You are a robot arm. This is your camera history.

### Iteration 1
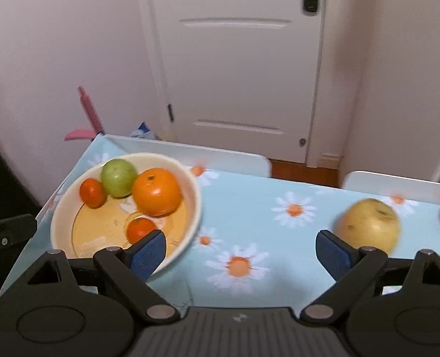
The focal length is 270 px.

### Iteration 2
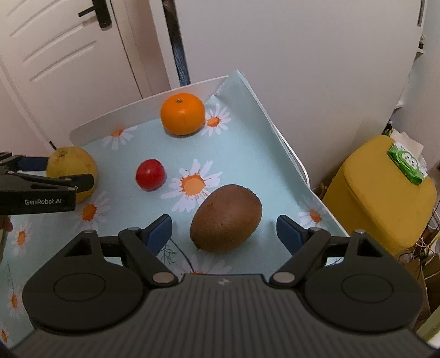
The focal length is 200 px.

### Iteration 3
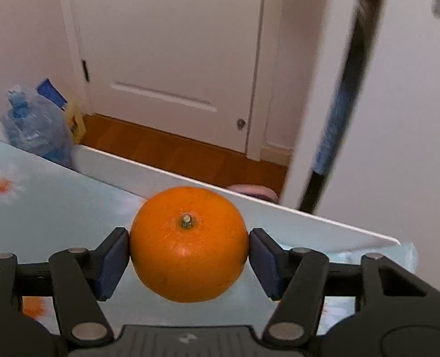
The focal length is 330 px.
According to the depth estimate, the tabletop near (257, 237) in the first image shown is 0.31 m from the camera.
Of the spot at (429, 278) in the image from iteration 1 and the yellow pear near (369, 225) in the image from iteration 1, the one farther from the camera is the yellow pear near (369, 225) in the image from iteration 1.
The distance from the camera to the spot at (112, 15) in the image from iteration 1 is 0.92 m.
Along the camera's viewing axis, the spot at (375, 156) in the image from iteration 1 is 0.75 m out.
